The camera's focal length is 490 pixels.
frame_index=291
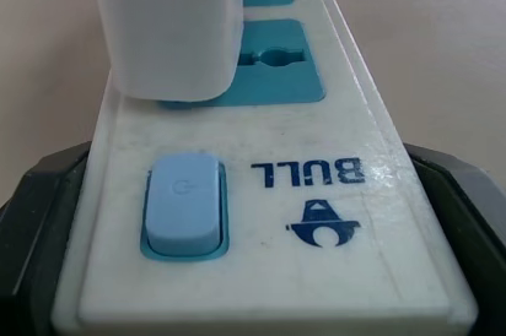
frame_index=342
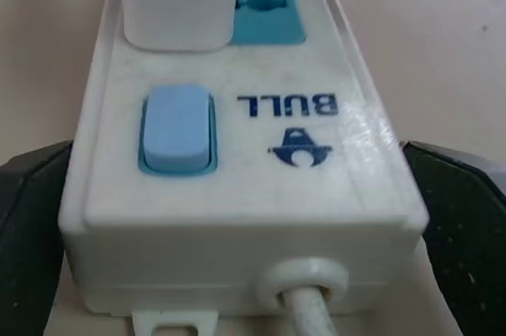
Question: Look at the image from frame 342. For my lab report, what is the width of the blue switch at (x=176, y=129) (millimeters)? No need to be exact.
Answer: 13

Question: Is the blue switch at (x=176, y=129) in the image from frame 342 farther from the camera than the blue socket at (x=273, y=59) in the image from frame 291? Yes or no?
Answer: no

